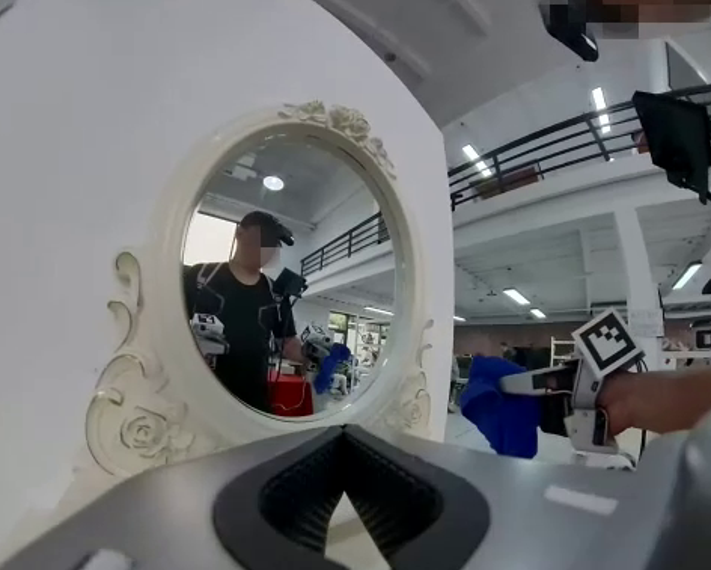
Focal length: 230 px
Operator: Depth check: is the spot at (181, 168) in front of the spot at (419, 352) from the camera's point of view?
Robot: yes
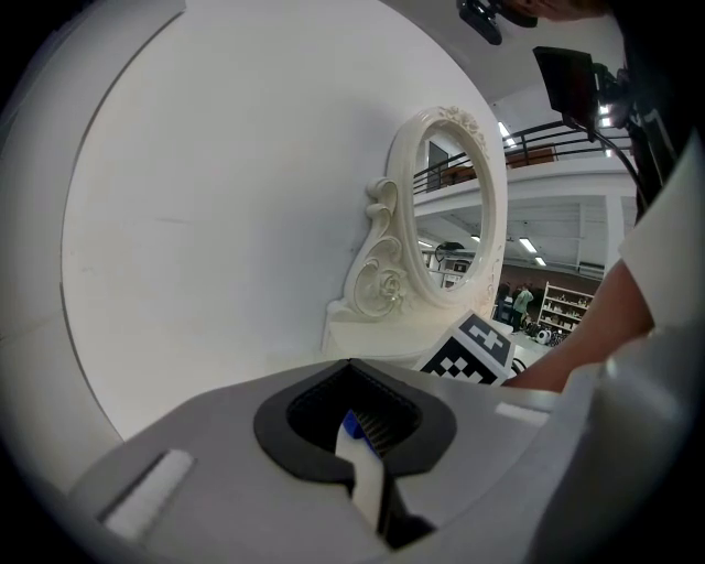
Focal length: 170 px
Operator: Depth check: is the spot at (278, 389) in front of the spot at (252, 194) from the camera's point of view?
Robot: yes
